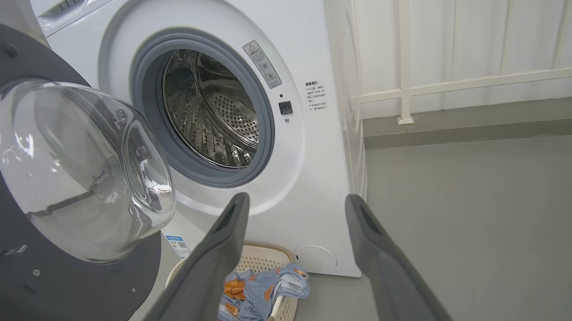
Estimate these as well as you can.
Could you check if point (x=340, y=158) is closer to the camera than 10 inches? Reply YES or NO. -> NO
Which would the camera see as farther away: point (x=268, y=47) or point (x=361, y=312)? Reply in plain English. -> Point (x=361, y=312) lies farther out.
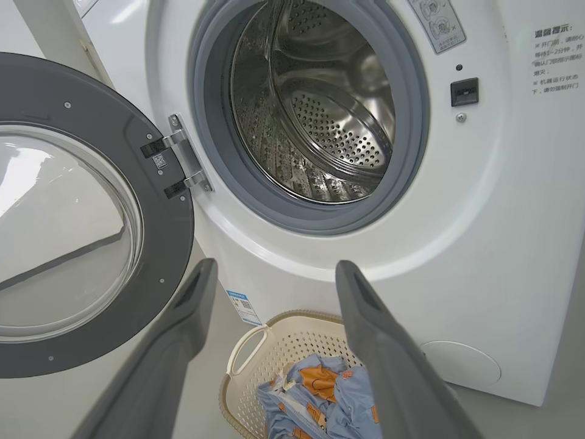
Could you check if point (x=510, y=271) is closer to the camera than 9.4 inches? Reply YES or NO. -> NO
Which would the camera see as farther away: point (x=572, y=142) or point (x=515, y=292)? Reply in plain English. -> Point (x=515, y=292) lies farther out.
